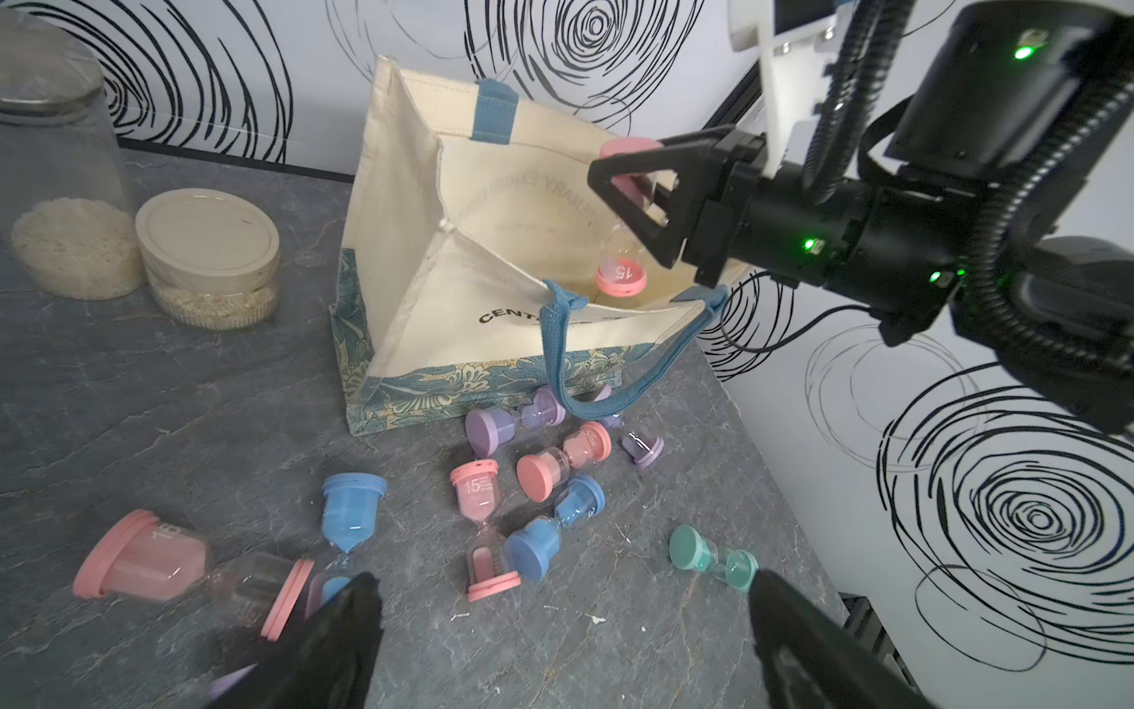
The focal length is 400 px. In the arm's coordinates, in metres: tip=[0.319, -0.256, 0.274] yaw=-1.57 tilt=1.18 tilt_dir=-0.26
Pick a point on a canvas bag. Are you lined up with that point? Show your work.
Canvas bag: at (478, 220)
Spot straight below the gripper: (359, 641)
Error right in the picture ≈ -0.005 m (measured in the arm's xy plane; from this camera angle, the point appears right of the landing spot)
Error up in the picture ≈ 0.288 m
Picture right, in the arm's axes = (cos(yaw), sin(yaw)) = (cos(-1.57), sin(-1.57)) = (0.001, -1.000)
Picture up, in the arm's axes = (-sin(yaw), cos(yaw)) = (1.000, 0.001)
Move = error right × picture right + error up × picture up = -0.005 × (0.001, -1.000) + 0.288 × (1.000, 0.001) = (0.288, 0.005) m
Target = tip + move = (0.319, -0.256) + (0.288, 0.005) = (0.607, -0.251) m
Distance to move = √(0.288² + 0.005²) = 0.288 m
Lined up (within 0.02 m)? 0.288 ≥ 0.02, so no
